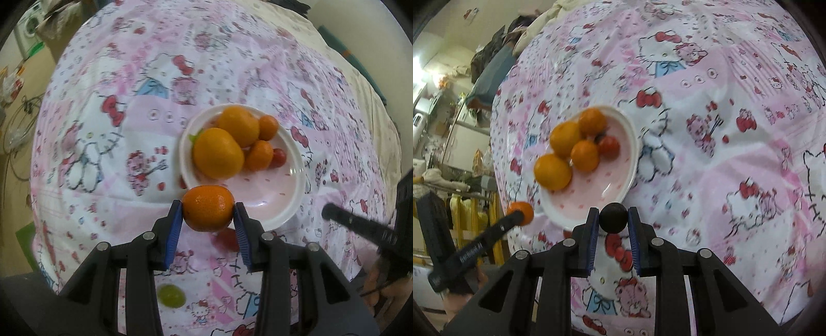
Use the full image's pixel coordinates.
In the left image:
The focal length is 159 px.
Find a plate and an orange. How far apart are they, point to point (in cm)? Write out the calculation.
Plate: pixel (289, 207), depth: about 20.4 cm
Orange: pixel (208, 208), depth: about 10.7 cm
Difference across the image: about 12.1 cm
Depth difference = 20.4 - 10.7 = 9.7 cm
Straight-line distance = sqrt(difference across the image^2 + depth difference^2) = sqrt(12.1^2 + 9.7^2) = 15.5 cm
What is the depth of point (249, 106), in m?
0.248
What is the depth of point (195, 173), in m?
0.194
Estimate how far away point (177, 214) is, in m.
0.099
